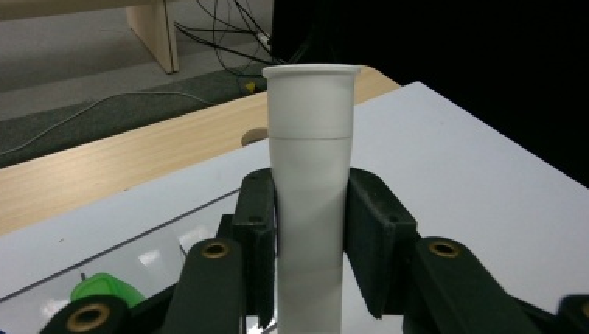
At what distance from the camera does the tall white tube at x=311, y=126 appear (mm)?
The tall white tube at x=311, y=126 has a depth from the camera of 78 millimetres.
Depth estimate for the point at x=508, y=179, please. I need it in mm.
The point at x=508, y=179 sits 358 millimetres from the camera.
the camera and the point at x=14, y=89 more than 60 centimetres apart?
Yep.
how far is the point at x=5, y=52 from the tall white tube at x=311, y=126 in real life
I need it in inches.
A string stretched from the tall white tube at x=311, y=126 to the point at x=5, y=52 would measure 82.7 inches.
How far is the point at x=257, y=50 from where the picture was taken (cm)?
From the lens, the point at x=257, y=50 is about 184.7 centimetres away.
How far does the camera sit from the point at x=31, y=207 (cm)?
The point at x=31, y=207 appears at a camera distance of 27.9 centimetres.
